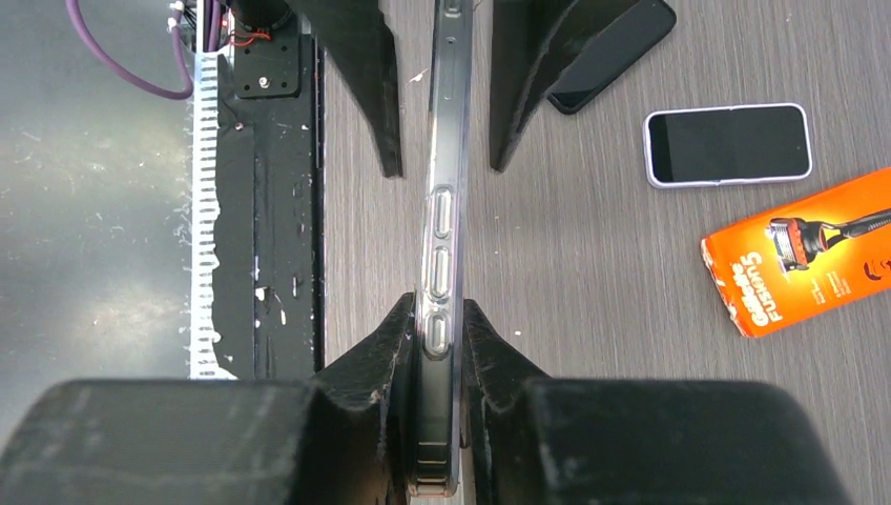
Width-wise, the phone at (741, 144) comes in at 7.5 centimeters.
